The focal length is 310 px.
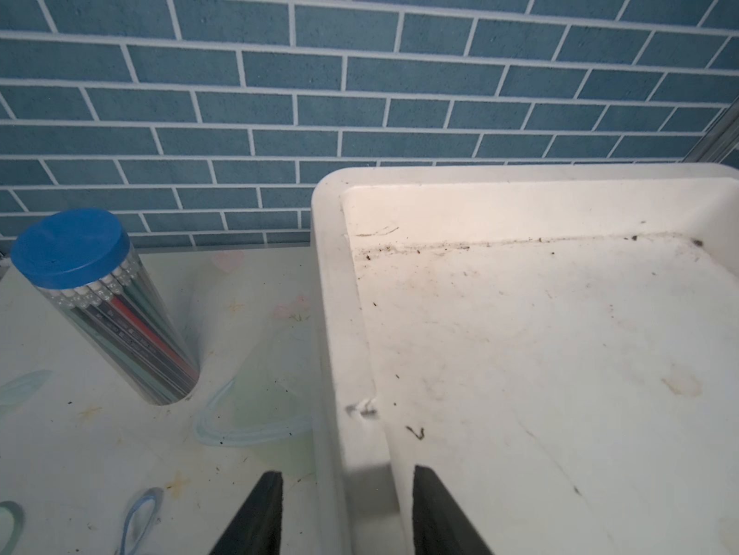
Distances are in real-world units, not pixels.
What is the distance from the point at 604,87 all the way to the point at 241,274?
1.885 ft

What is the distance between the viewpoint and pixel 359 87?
40.6 centimetres

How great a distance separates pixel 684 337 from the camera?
161mm

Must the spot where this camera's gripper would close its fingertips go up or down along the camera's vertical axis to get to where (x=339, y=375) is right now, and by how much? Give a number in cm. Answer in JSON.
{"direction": "up", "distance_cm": 2.7}

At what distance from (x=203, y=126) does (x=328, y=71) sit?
172 mm

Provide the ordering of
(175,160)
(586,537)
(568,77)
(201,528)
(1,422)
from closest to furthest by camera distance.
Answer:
(586,537) < (201,528) < (1,422) < (175,160) < (568,77)

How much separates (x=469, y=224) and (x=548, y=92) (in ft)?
1.320

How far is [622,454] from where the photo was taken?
11.9cm

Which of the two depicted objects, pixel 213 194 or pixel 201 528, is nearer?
pixel 201 528

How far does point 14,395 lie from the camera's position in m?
0.311

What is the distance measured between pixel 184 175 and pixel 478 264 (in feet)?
1.443

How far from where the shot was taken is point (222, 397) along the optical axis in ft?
1.130

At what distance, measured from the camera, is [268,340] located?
0.401m

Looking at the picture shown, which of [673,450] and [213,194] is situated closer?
[673,450]

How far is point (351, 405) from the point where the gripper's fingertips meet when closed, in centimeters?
2.1

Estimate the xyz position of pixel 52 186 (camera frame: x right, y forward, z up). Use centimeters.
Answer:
(-44.5, 40.8, 12.1)

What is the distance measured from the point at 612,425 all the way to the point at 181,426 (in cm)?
37.1

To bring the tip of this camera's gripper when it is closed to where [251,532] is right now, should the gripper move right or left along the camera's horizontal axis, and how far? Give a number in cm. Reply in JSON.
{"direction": "left", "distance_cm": 1.8}

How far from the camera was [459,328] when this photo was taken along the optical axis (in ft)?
0.477

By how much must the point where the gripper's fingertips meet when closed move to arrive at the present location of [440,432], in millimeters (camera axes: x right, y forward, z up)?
(33, 22, 3)

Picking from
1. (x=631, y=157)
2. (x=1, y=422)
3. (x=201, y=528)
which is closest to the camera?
(x=201, y=528)

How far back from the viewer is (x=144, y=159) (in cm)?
41.1

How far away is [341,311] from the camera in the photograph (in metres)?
0.109

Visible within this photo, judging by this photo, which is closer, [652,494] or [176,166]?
[652,494]

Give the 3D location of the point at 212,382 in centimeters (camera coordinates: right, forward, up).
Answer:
(-19.0, 35.3, -11.8)

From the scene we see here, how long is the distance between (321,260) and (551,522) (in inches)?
4.52

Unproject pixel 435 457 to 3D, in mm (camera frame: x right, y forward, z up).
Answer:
(22, 107, -59)
